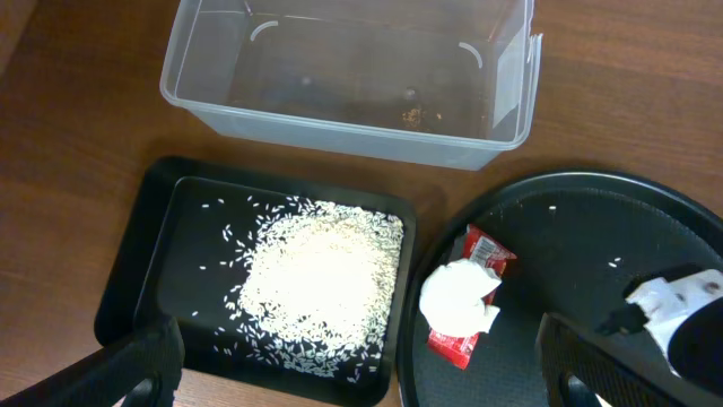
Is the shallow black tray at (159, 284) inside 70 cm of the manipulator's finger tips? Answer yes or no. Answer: Yes
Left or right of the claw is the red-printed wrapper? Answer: right
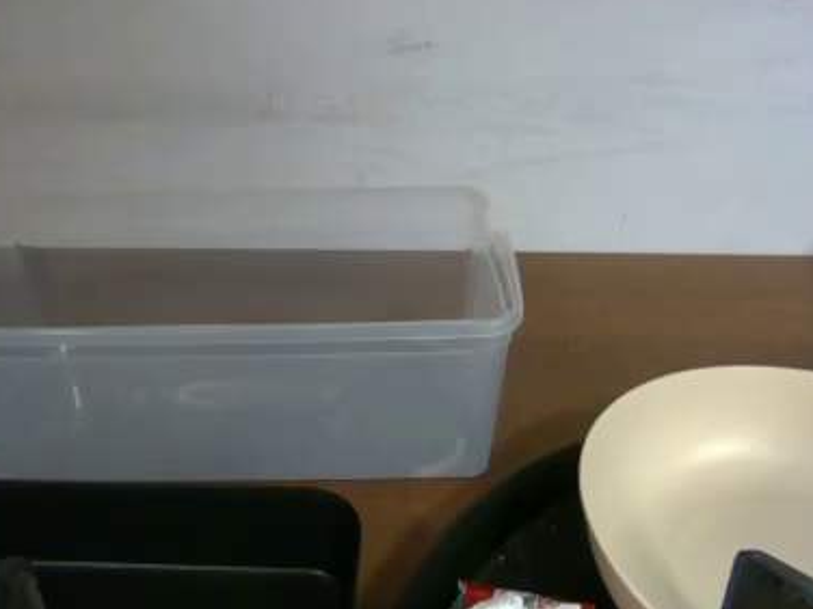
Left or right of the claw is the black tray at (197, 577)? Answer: left
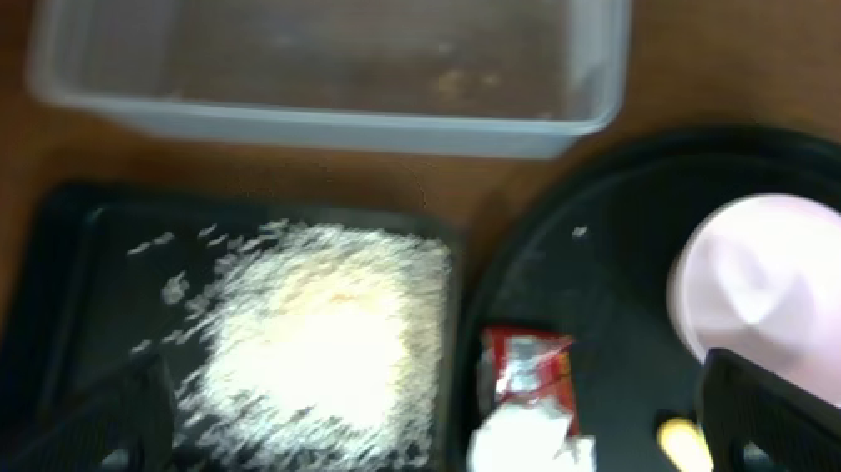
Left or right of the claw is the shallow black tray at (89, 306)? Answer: left
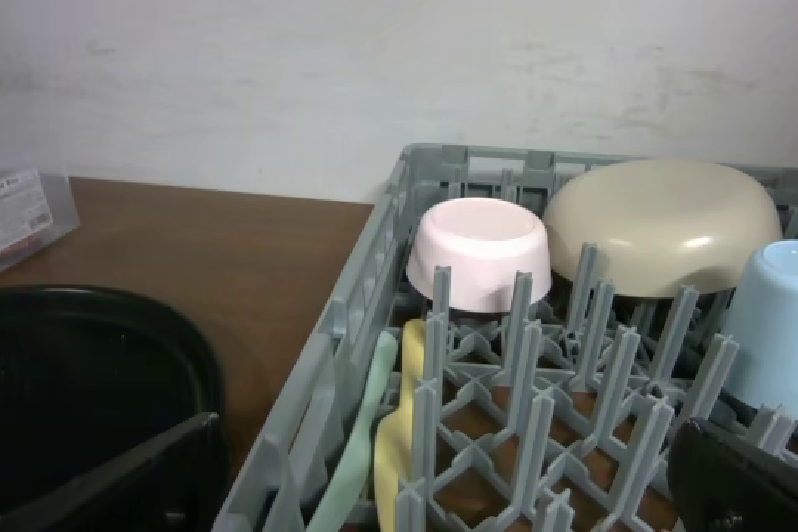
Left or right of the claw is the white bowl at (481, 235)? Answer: right
